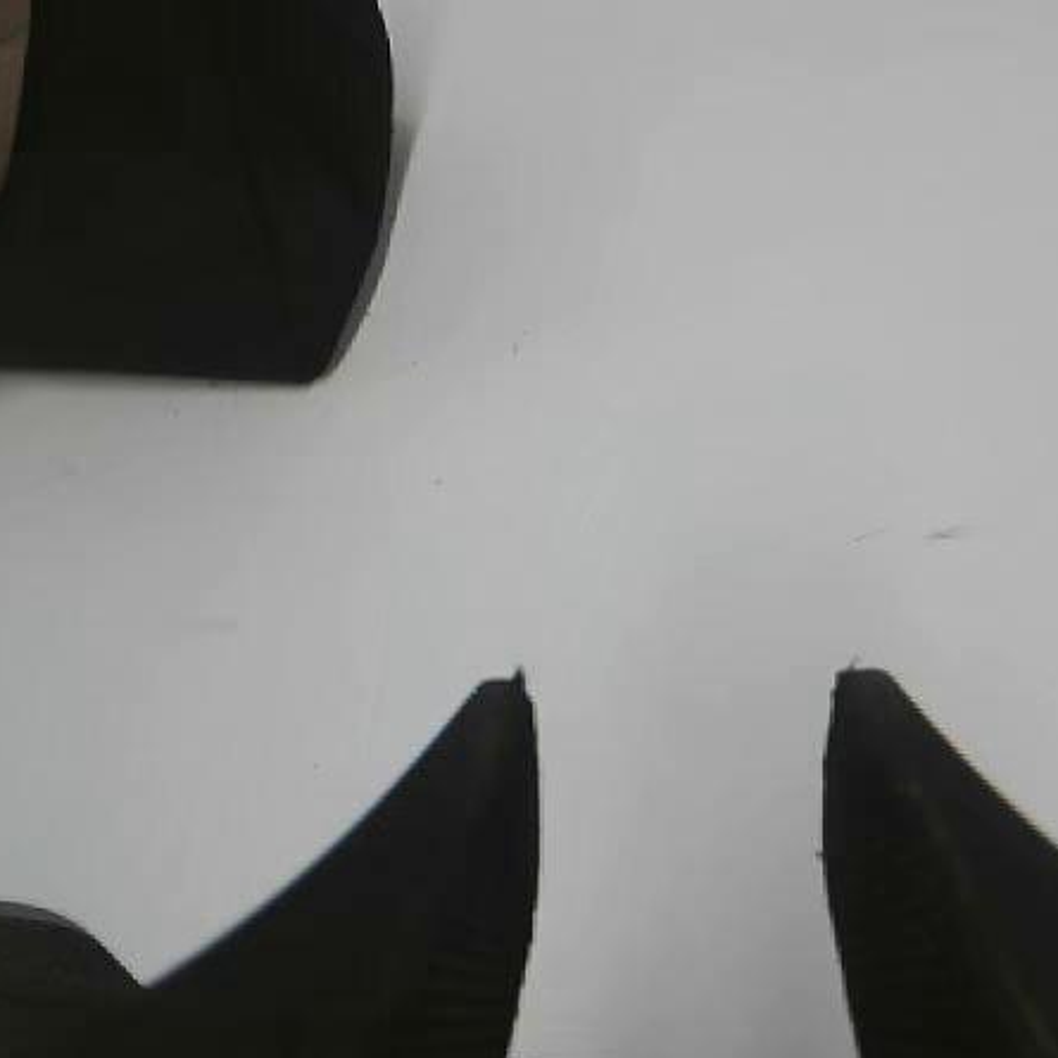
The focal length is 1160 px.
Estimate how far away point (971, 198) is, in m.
0.466
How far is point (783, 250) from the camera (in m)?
0.445
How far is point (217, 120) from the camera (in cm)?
33.2
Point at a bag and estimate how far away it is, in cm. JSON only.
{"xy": [174, 193], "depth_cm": 34.9}
